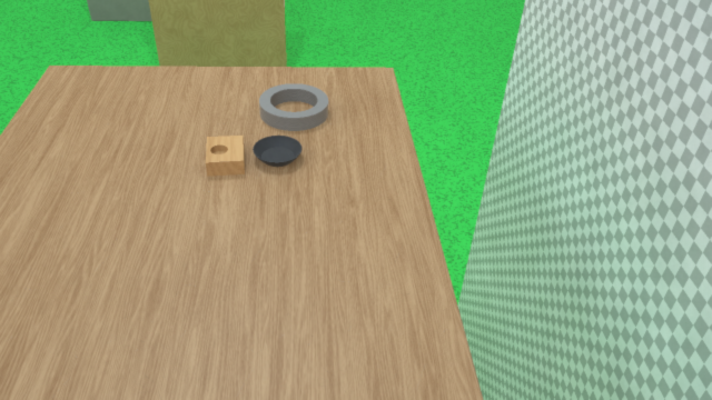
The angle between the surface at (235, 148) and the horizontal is 0 deg.
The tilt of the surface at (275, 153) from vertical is 89 deg.
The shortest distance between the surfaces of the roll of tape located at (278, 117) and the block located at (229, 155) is 72 mm.
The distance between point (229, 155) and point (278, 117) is 123 mm.
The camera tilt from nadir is 51 deg.
